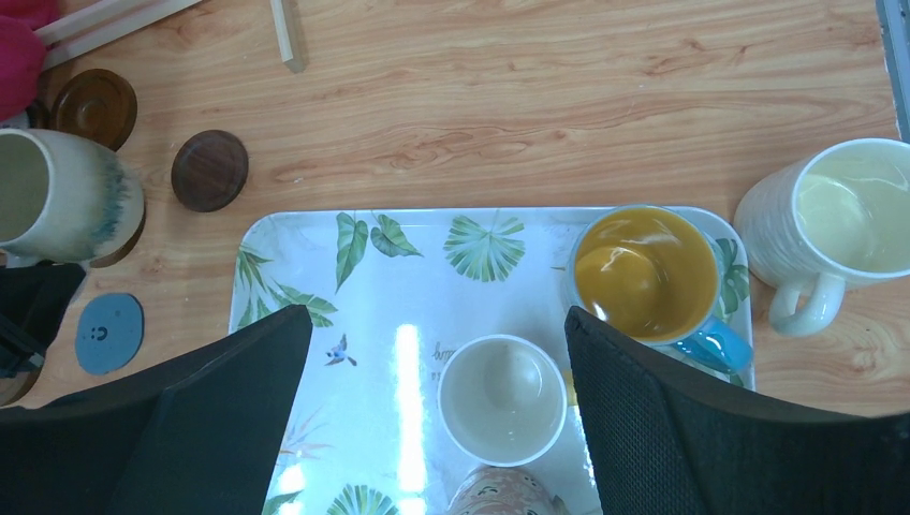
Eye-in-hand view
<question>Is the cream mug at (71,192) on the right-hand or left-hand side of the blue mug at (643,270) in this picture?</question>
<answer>left</answer>
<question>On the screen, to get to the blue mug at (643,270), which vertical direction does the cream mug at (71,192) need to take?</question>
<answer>down</answer>
